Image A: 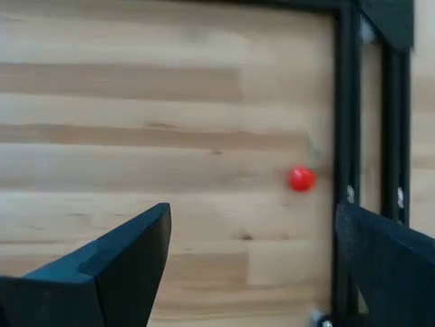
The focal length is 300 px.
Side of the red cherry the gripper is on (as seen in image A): left
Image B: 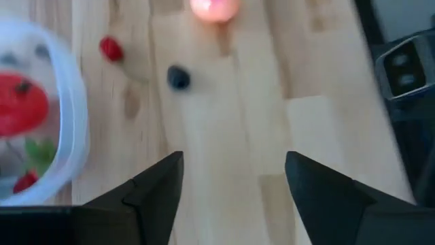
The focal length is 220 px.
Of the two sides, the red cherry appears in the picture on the left.
